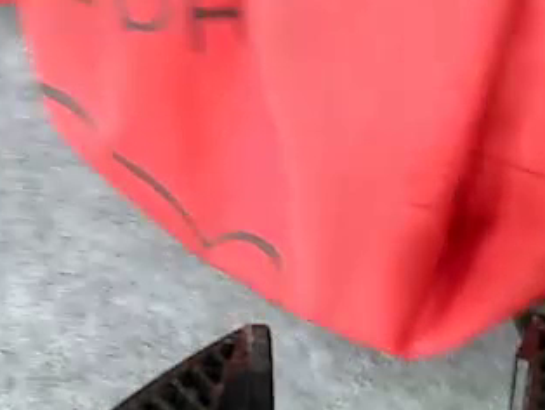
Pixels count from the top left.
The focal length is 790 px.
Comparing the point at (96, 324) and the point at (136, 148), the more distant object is the point at (96, 324).
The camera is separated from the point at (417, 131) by 16 cm.
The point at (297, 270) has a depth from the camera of 18 cm.
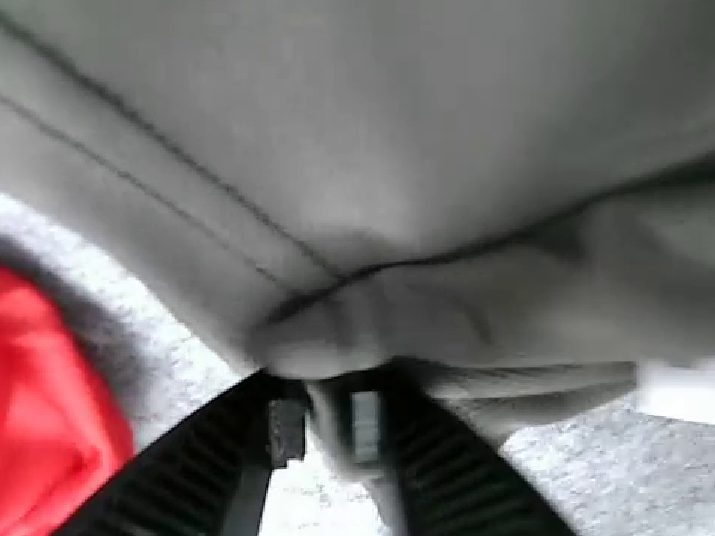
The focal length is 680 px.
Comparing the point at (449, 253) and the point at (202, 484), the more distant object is the point at (449, 253).
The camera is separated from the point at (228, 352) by 13 cm.
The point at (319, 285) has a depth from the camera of 12 cm.
